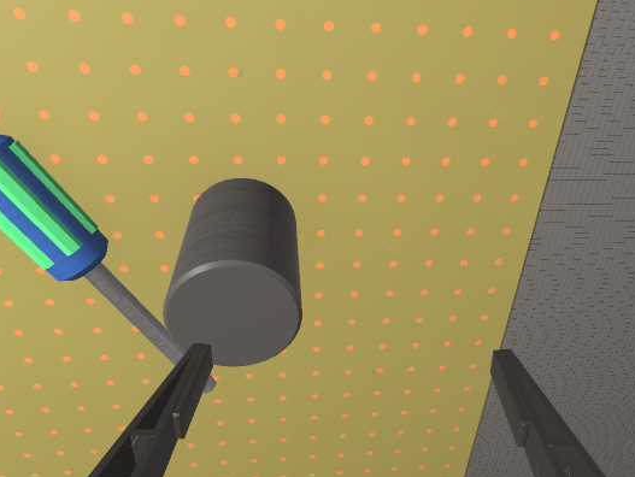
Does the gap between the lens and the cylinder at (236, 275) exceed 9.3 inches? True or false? False.
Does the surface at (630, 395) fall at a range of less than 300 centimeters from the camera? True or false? True.
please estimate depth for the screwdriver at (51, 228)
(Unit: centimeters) 17.5 centimeters.
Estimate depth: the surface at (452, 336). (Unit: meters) 0.244 meters.
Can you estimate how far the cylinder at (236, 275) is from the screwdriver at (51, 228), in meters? 0.073 meters.
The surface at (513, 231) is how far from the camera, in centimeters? 21.5 centimeters.
